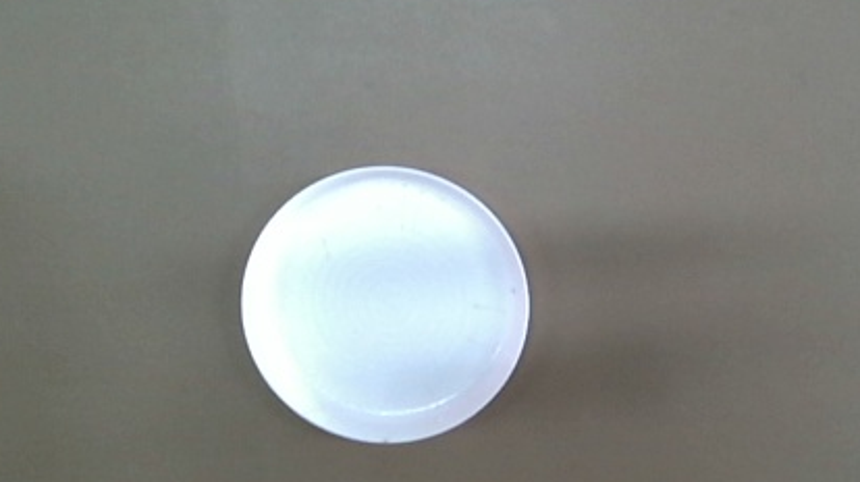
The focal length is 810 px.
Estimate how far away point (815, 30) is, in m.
0.534
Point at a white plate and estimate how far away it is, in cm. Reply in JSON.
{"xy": [383, 279], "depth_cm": 53.6}
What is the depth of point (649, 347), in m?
0.566
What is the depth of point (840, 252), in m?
0.566
